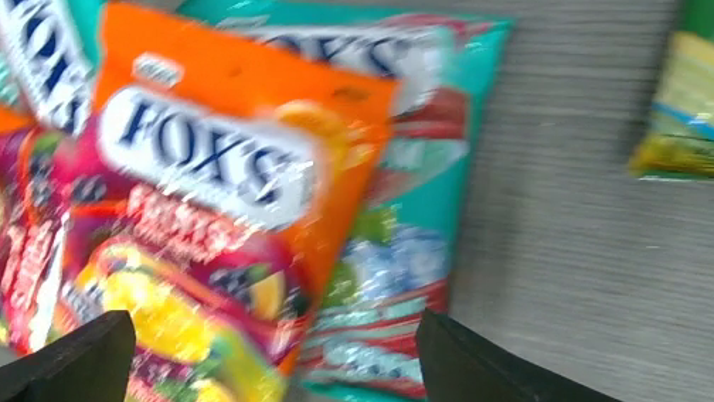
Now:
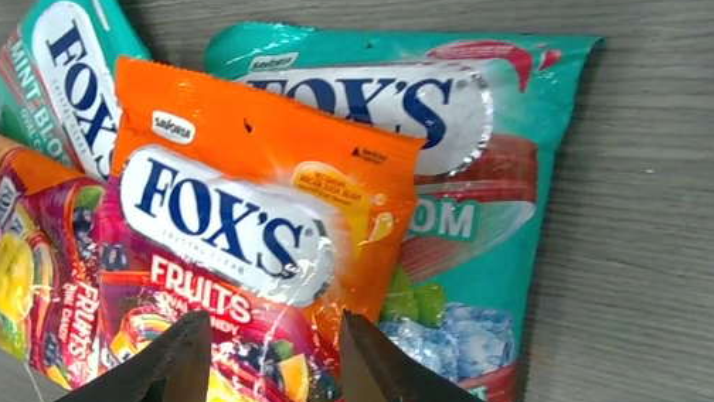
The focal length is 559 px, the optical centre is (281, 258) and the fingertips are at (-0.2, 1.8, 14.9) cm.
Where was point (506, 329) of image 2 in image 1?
[442, 247]
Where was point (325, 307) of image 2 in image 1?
[303, 228]
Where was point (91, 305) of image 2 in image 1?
[39, 254]
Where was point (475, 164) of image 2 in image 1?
[421, 109]
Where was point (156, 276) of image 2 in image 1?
[132, 209]
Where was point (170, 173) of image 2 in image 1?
[155, 110]
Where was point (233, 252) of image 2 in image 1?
[215, 181]
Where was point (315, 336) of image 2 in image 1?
[292, 255]
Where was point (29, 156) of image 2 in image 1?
out of view
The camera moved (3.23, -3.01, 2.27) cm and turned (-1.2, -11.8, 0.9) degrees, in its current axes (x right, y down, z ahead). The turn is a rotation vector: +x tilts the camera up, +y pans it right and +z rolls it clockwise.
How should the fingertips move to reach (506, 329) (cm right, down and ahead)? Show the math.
Same point in image 1: (442, 247)
Lens distortion: small
With the camera's turn undone = (442, 247) rotated by (1.2, 11.8, -0.9) degrees = (576, 230)
Disparity in y = 230 - 329 = -99 px
Pixels from centre = 230 - 258 = -28 px
Depth = (focal length * move down - pixels from centre * move ahead) / disparity = (559 * (-3.01) - (-28) * 2.27) / (-99) = (-1682.59 - (-63.56)) / (-99) = -1619.03 / (-99) = 16.4 cm
Right of the camera = (x - centre x) * depth / focal length = (506 - 281) * 16.4 / 559 = 6.6 cm
Down from the camera = (y - centre y) * depth / focal length = (329 - 258) * 16.4 / 559 = 2.1 cm
From the fingertips = (right, down, depth) - fingertips = (6.6, 2.1, 16.4) - (-0.2, 1.8, 14.9) = (6.8, 0.3, 1.5) cm
Would the fingertips close on that exact spot? no
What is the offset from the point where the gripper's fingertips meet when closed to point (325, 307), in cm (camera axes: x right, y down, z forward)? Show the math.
Same point in image 1: (303, 228)
Lens distortion: small
With the camera's turn undone = (303, 228) rotated by (1.2, 11.8, -0.9) degrees = (420, 214)
Disparity in x = 420 - 325 = 95 px
Pixels from centre = 420 - 281 = 139 px
Depth = (focal length * move right - pixels from centre * move ahead) / disparity = (559 * 3.23 - 139 * 2.27) / 95 = (1805.57 - 315.53) / 95 = 1490.04 / 95 = 15.7 cm
Right of the camera = (x - centre x) * depth / focal length = (325 - 281) * 15.7 / 559 = 1.2 cm
Down from the camera = (y - centre y) * depth / focal length = (307 - 258) * 15.7 / 559 = 1.4 cm
From the fingertips = (right, down, depth) - fingertips = (1.2, 1.4, 15.7) - (-0.2, 1.8, 14.9) = (1.4, -0.4, 0.8) cm
Would the fingertips close on that exact spot? maybe
